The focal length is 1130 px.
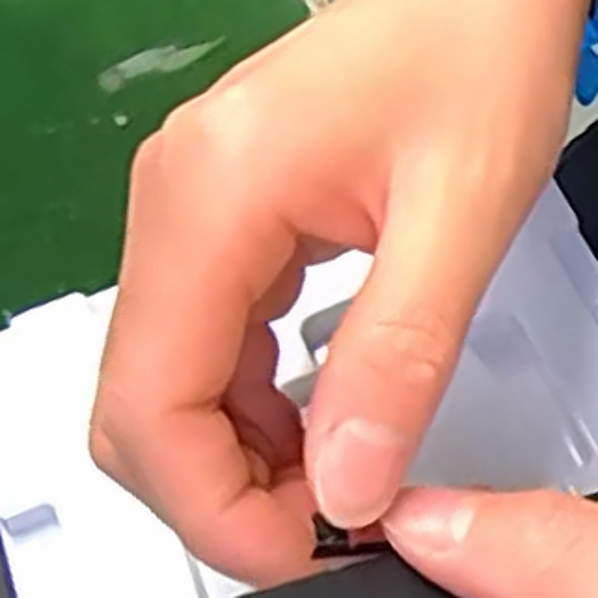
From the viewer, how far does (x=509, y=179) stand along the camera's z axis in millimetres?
188

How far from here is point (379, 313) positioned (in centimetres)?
18.1

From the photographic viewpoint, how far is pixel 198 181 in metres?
0.178

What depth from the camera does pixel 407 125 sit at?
7.34 inches

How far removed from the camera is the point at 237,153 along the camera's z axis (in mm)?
179

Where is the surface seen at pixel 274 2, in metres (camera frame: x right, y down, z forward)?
(-0.008, -0.100, 0.377)

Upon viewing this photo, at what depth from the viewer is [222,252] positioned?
0.177 meters

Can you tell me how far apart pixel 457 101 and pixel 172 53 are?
0.656 feet

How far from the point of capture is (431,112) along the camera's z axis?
0.188 metres

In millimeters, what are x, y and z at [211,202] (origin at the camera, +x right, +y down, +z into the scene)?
(-14, -15, 178)

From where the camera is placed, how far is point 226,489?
180 millimetres

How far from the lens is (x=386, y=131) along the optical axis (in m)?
0.186

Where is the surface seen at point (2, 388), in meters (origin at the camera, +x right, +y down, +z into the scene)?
(-0.075, 0.022, 0.296)

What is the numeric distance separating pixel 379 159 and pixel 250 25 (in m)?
0.202

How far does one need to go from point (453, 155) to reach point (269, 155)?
31 mm
